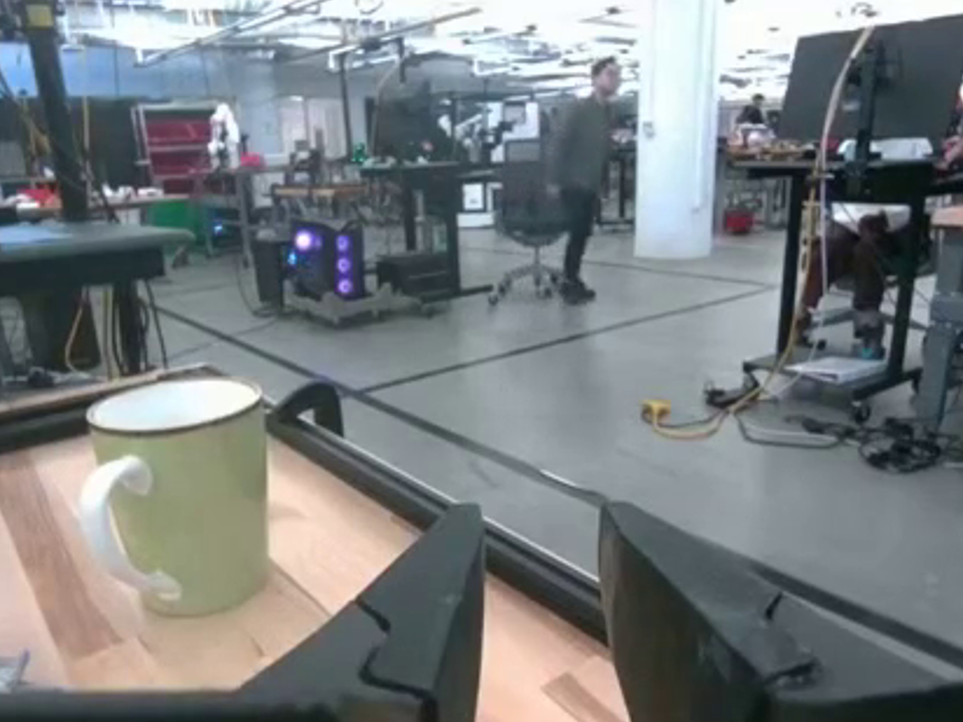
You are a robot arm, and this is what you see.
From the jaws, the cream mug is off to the left as seen in the photo.
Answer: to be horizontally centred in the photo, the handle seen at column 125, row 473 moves right.
